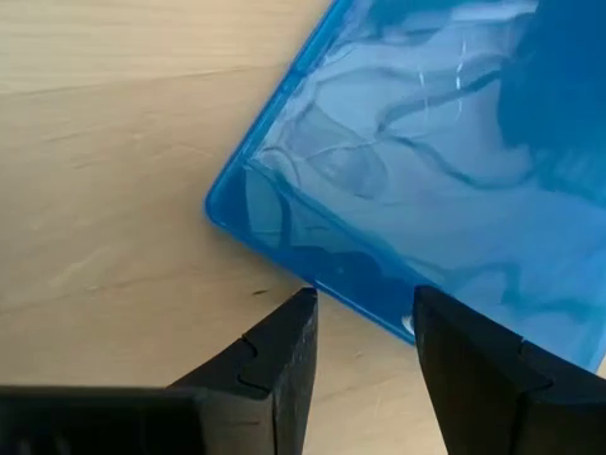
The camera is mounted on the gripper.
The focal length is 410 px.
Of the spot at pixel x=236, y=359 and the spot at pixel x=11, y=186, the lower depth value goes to the spot at pixel x=236, y=359.
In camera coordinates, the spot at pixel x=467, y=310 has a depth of 8.5 cm.
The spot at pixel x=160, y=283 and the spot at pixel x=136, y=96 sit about 4.7 cm from each other.
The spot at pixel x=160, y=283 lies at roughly 10.6 cm from the camera.
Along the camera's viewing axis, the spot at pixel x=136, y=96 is 10.0 cm out.
